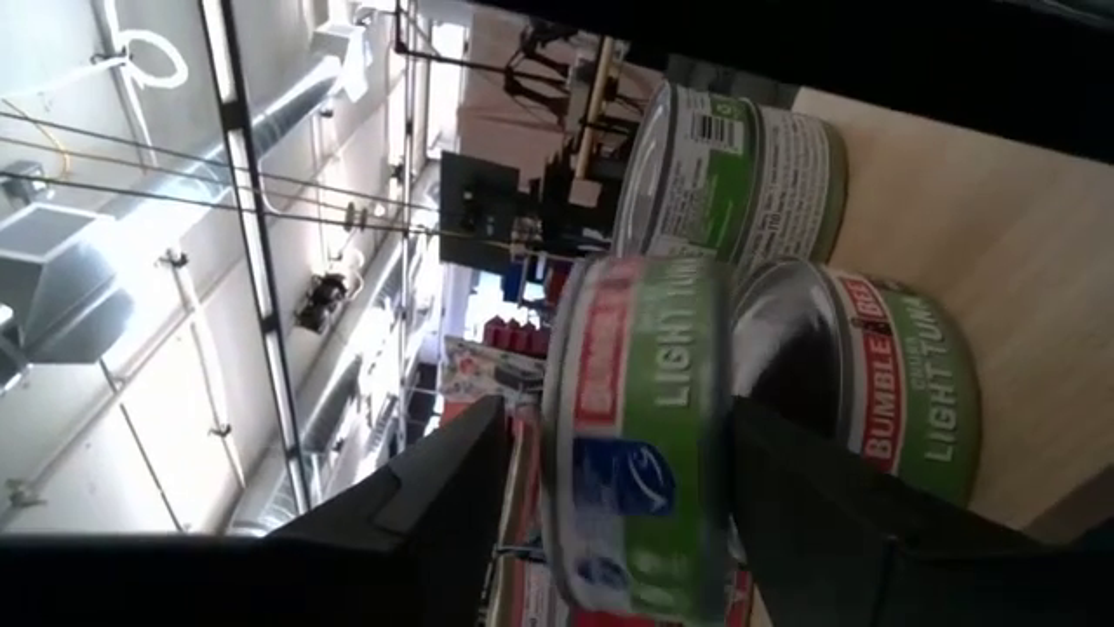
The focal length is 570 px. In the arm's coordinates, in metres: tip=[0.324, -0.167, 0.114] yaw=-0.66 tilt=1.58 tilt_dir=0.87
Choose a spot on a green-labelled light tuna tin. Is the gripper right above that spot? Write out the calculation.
Green-labelled light tuna tin: at (629, 427)
Spot straight below the gripper: (1001, 472)
Error right in the image ≈ 0.005 m, after correcting for the viewing angle (in raw pixels, the point is left of the landing spot)
Error up in the image ≈ -0.014 m, after correcting for the viewing angle (in raw pixels, the point is above the landing spot)
Image right, in the arm's axes = (cos(yaw), sin(yaw)) = (cos(-0.66), sin(-0.66)) = (0.790, -0.613)
Image up, in the arm's axes = (-sin(yaw), cos(yaw)) = (0.613, 0.790)
Move = error right · image right + error up · image up = 0.005 · (0.790, -0.613) + (-0.014) · (0.613, 0.790) = (-0.005, -0.014) m
New position = tip + move = (0.324, -0.167) + (-0.005, -0.014) = (0.319, -0.181) m
Distance to move = √((-0.005)² + (-0.014)²) = 0.015 m
Lined up (within 0.02 m)? 0.015 < 0.02, so yes
